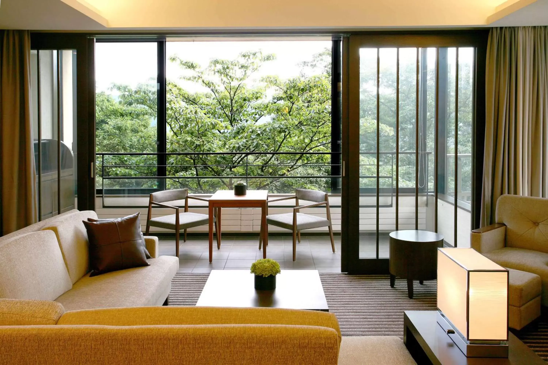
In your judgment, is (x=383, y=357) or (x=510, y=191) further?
(x=510, y=191)

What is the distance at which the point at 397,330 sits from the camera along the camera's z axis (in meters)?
2.95

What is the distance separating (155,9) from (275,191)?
323 cm

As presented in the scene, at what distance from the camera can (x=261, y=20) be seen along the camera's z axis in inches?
151

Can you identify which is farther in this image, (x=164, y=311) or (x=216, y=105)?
(x=216, y=105)

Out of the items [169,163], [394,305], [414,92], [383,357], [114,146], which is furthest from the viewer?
[169,163]

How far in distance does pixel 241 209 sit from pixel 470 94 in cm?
311

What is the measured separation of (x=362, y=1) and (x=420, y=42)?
0.65m

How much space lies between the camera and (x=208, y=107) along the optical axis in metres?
8.12

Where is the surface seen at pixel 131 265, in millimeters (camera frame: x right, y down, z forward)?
(-954, 560, 2998)

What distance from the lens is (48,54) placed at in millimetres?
4094

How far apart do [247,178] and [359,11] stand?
3013 mm

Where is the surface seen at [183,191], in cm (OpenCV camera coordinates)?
(-108, 11, 528)

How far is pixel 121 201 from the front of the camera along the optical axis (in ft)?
18.1

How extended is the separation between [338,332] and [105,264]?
2060 mm

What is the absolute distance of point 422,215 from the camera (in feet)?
13.7

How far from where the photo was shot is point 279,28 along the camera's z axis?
3.92 meters

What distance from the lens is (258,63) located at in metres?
7.93

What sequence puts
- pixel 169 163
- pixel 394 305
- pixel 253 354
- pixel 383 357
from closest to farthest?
pixel 253 354
pixel 383 357
pixel 394 305
pixel 169 163

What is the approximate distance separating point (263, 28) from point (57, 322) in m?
3.15

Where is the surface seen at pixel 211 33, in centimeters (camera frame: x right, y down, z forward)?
(-55, -133, 399)

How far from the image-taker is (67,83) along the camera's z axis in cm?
415

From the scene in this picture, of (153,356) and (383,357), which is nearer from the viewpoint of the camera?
(153,356)
